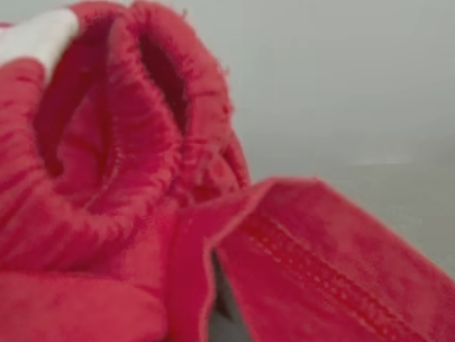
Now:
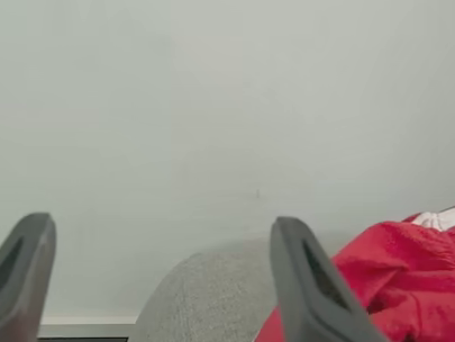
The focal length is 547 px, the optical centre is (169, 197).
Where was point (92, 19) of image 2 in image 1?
out of view
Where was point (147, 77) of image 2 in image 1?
out of view
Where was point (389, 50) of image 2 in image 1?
out of view
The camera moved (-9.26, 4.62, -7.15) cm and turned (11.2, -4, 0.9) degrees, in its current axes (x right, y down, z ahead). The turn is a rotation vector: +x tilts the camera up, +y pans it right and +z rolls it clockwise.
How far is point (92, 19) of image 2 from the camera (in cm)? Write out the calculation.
Match in image 1: out of view, so can't triangulate
Estimated depth ≈ 54.8 cm
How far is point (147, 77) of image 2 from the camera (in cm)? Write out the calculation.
Match in image 1: out of view, so can't triangulate
Estimated depth ≈ 58.0 cm
